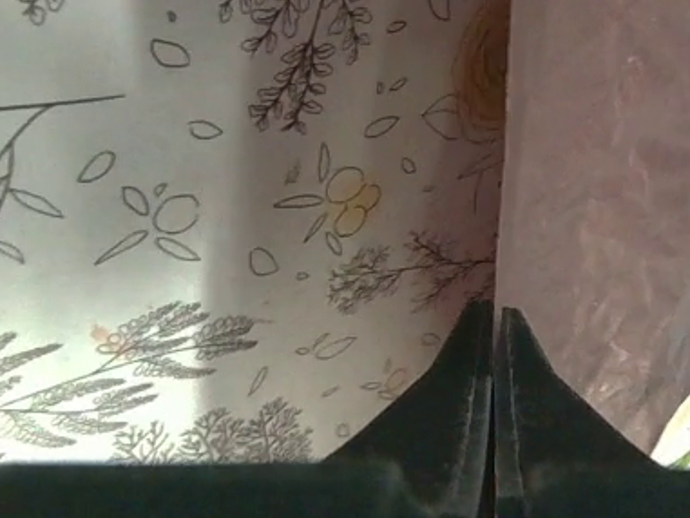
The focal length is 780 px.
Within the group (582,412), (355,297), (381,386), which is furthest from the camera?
(381,386)

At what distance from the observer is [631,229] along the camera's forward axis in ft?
0.661

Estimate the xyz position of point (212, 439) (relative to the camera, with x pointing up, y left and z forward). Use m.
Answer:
(-0.039, 0.027, 0.181)

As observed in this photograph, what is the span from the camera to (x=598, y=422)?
0.284ft

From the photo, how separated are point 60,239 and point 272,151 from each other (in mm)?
38

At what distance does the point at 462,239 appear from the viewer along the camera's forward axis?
202 millimetres

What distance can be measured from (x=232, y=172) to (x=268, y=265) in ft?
0.082

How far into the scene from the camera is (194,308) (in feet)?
0.516

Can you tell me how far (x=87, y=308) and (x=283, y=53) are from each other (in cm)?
5.4

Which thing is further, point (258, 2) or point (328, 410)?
point (328, 410)

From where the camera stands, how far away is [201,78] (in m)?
0.131

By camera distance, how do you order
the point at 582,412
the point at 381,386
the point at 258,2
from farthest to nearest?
the point at 381,386 > the point at 258,2 > the point at 582,412

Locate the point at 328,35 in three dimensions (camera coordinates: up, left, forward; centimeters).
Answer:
(4.0, 0.2, 14.1)

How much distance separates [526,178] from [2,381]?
0.115 meters

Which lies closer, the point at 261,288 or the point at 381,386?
the point at 261,288

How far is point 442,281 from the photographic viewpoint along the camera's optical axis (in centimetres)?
20.5

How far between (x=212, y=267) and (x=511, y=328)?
5.9cm

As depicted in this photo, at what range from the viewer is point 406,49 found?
0.506 ft

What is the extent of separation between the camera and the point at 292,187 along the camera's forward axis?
156 millimetres

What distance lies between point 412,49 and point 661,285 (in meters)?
0.115

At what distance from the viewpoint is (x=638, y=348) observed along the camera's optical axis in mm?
228

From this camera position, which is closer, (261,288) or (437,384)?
(437,384)

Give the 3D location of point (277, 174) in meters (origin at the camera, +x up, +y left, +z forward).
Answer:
(0.016, 0.012, 0.152)
